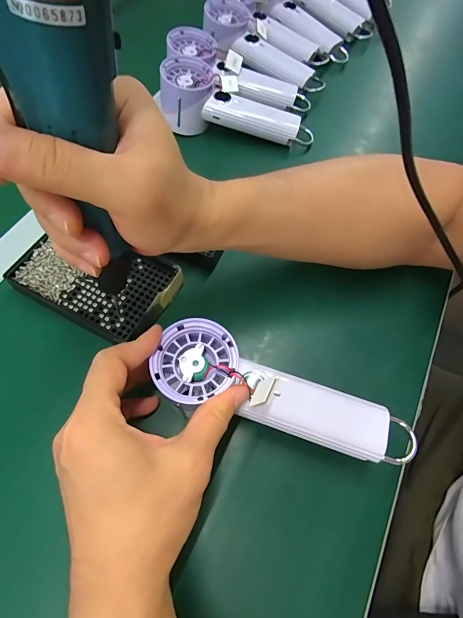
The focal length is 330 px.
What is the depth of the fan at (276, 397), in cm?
23.3
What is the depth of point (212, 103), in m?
0.378
